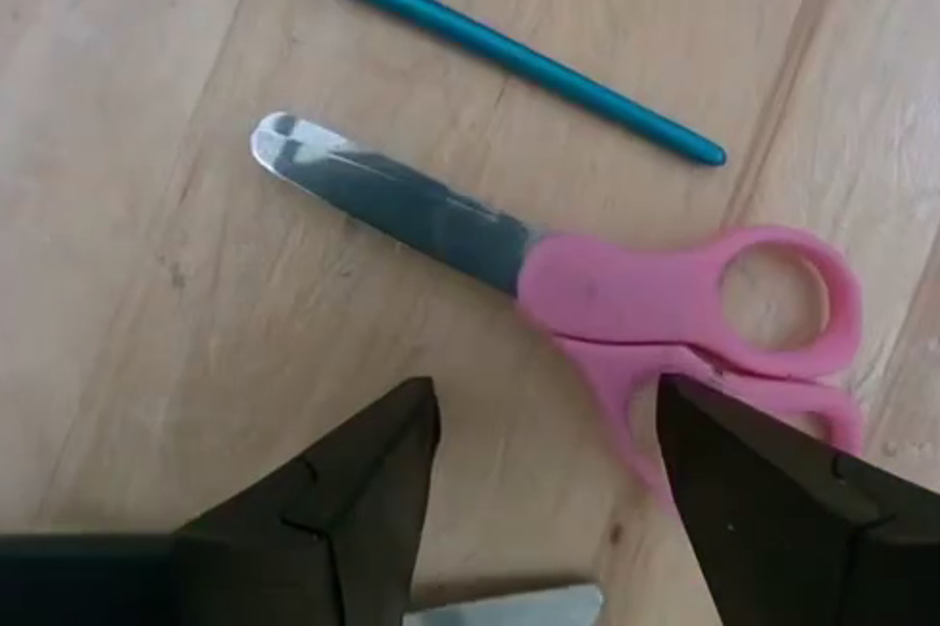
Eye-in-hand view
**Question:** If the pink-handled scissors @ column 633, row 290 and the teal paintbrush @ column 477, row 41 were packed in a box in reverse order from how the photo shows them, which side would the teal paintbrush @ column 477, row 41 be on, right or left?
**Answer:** right

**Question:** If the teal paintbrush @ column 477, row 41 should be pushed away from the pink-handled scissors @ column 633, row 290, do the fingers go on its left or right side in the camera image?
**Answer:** right

